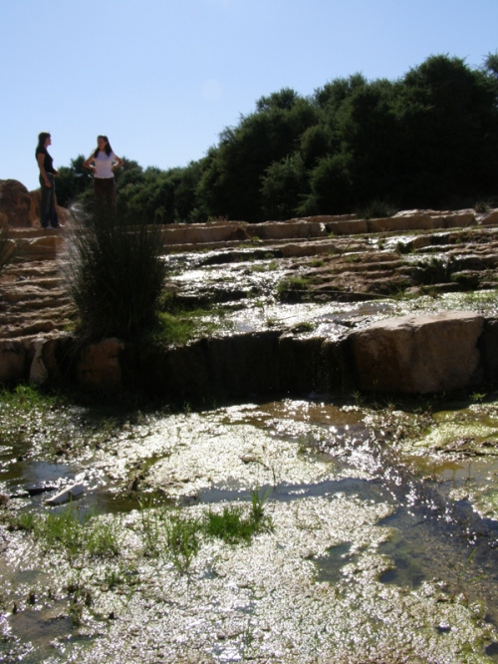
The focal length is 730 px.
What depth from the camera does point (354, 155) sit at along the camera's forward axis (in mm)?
24781

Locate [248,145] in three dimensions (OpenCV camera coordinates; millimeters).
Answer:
(-21, -7736, 30406)

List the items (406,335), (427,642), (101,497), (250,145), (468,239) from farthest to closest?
(250,145) → (468,239) → (406,335) → (101,497) → (427,642)

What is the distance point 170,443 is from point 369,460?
4.65ft

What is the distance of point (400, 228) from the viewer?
12547mm

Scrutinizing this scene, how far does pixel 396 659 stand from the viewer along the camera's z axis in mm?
2430

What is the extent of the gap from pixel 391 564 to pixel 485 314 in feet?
11.3

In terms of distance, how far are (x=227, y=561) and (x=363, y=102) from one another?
23.8 meters

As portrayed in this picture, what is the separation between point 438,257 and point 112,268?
3.63m

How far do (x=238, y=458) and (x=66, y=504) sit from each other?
1105 millimetres

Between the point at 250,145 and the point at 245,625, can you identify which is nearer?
the point at 245,625

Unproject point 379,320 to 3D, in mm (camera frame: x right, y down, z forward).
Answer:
(1097, -96, 6148)

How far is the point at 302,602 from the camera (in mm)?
2809

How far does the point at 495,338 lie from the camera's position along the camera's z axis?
5793mm

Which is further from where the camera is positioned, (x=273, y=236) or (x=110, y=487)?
(x=273, y=236)

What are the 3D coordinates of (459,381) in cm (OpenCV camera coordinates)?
(162, 38, 563)

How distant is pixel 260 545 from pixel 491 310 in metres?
3.64

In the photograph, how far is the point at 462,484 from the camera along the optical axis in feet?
12.6

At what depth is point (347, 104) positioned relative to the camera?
2572cm

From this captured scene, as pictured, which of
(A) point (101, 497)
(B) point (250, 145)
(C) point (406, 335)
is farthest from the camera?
(B) point (250, 145)

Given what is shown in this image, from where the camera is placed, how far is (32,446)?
522 centimetres

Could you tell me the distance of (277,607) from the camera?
2783 millimetres

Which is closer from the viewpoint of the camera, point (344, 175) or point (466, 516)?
point (466, 516)
